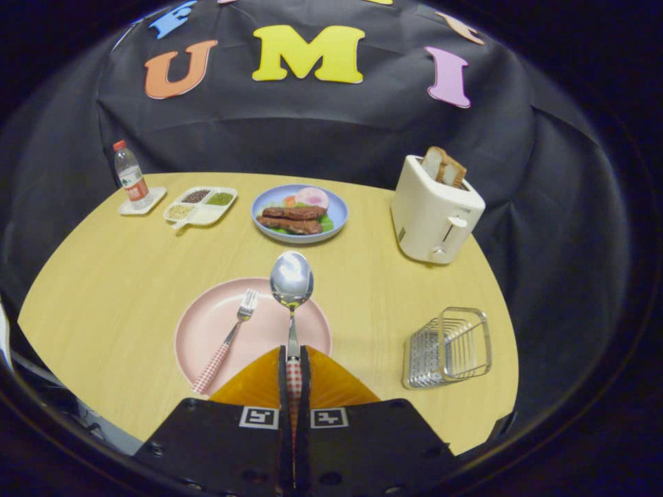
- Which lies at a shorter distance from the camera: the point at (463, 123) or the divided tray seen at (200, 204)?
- The divided tray seen at (200, 204).
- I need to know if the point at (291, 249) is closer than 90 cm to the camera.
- Yes.
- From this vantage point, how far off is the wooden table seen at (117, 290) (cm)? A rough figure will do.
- Approx. 25 cm.
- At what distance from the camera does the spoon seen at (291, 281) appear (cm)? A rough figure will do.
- Approx. 16 cm.
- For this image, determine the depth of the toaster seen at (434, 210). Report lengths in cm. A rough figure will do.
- Approx. 34 cm.
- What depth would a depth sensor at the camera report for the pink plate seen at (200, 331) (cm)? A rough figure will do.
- Approx. 24 cm.
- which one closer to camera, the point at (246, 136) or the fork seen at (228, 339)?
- The fork seen at (228, 339).
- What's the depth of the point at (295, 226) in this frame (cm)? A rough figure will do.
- Approx. 40 cm.
